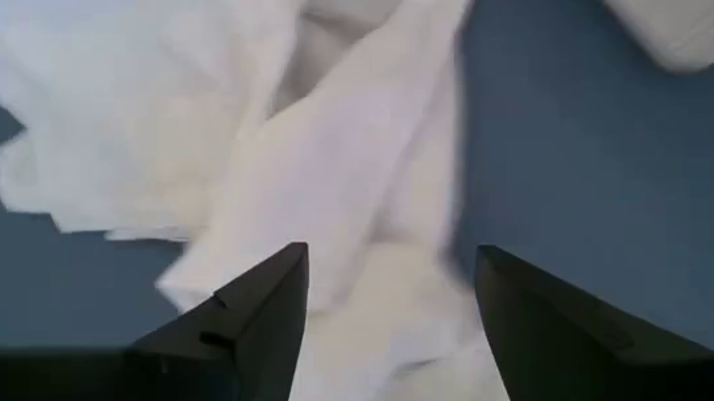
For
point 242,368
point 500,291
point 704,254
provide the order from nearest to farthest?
point 242,368 → point 500,291 → point 704,254

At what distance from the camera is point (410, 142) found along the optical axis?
0.931ft

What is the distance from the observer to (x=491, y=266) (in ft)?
0.302

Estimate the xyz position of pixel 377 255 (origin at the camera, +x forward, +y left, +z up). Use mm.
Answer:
(274, -13, -35)

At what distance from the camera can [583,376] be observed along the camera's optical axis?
0.206 feet

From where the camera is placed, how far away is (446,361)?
0.276 meters

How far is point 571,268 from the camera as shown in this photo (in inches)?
11.08

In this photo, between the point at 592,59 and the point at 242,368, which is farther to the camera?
the point at 592,59

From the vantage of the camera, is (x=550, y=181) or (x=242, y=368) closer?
(x=242, y=368)

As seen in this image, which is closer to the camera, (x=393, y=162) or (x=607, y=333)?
(x=607, y=333)

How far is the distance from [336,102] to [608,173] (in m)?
0.187

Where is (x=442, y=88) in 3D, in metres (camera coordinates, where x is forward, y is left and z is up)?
(0.298, -0.059, 0.078)

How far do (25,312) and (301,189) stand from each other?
26.0cm

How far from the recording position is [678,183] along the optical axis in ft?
0.918

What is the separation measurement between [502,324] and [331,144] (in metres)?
0.188

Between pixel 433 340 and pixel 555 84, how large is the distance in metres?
0.195

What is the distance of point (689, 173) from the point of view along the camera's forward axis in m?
0.280

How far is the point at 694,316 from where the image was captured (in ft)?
0.874

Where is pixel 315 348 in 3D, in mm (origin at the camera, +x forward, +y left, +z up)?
(257, 25, -88)

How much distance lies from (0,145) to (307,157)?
0.966 feet

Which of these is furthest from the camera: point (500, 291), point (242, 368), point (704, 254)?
point (704, 254)

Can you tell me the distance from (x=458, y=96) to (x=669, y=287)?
0.595ft

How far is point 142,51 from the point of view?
1.075ft
